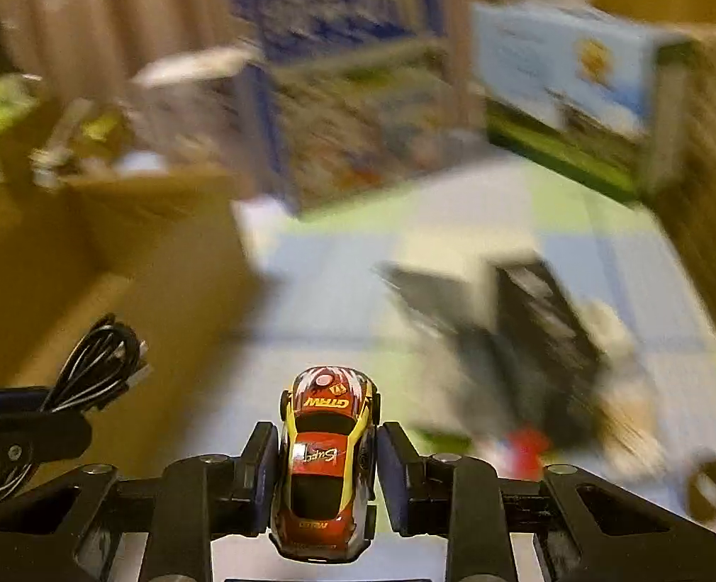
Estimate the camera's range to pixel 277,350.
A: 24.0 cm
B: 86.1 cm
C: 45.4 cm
C
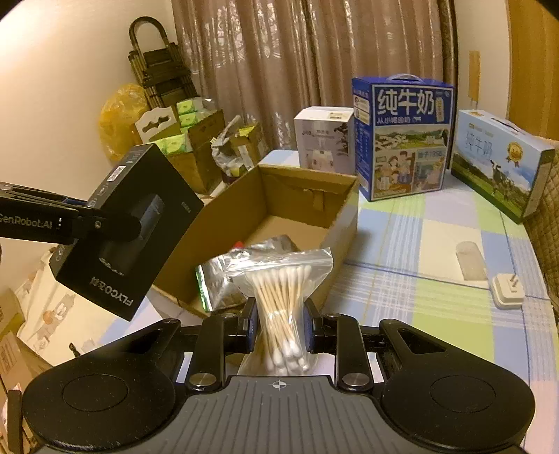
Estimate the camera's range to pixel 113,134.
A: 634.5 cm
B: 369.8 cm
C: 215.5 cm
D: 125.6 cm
D
